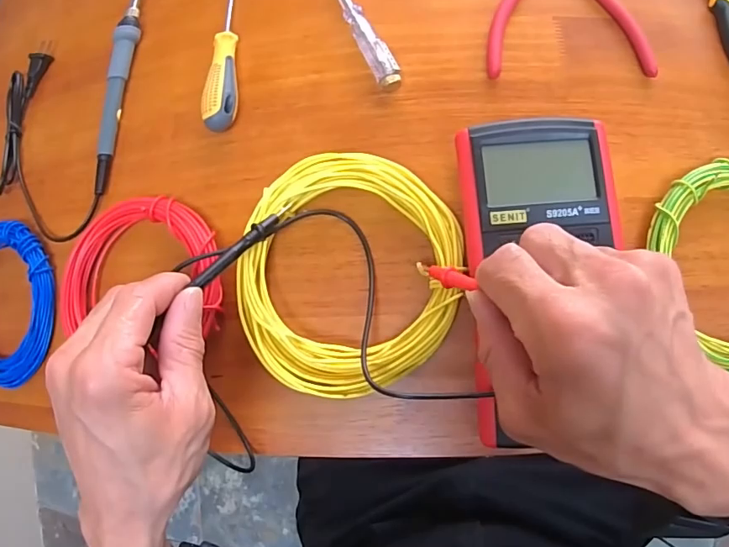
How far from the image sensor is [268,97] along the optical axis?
0.34 metres

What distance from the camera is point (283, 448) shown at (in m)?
0.31

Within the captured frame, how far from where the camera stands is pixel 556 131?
265 millimetres

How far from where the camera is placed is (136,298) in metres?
0.23

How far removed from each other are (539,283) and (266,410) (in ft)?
0.65

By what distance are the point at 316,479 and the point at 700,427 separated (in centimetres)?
40.5

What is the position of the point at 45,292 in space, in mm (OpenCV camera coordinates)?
(-247, 12, 343)

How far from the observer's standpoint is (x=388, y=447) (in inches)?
11.91

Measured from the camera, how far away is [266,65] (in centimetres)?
33.8

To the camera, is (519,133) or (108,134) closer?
(519,133)

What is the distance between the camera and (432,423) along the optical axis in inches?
11.85

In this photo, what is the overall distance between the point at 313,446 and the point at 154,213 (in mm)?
184

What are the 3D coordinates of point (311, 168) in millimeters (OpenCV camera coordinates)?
(-33, -64, 309)

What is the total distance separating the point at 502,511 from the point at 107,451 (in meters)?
0.36

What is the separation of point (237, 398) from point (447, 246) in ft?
0.53

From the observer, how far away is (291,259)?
0.32 metres

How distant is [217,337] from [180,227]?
7.5 cm

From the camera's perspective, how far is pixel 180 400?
0.23 metres

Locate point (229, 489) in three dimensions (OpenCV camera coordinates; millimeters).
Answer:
(-309, 482, 1060)
